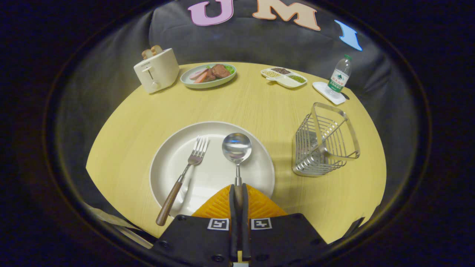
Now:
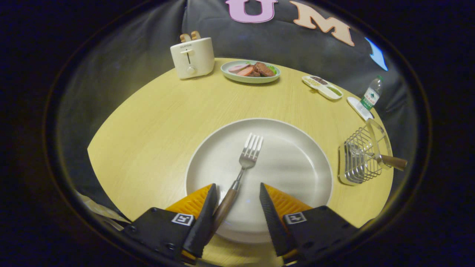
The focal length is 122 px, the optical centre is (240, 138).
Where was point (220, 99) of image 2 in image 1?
[179, 108]
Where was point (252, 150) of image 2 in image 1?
[199, 151]
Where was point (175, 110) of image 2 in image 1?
[146, 124]
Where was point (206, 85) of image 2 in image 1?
[169, 97]
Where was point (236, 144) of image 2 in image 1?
[187, 146]
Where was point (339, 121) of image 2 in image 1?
[298, 109]
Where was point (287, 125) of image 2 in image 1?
[227, 124]
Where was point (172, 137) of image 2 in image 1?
[145, 148]
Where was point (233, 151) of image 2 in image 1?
[185, 153]
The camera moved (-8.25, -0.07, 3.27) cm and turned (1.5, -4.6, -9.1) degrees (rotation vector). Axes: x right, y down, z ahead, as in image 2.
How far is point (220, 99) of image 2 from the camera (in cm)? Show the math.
In image 1: (179, 108)
Lens distortion: too large to triangulate
Estimated depth ≈ 29.4 cm
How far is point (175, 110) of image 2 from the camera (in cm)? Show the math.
In image 1: (146, 124)
Lens distortion: too large to triangulate
Estimated depth ≈ 27.3 cm
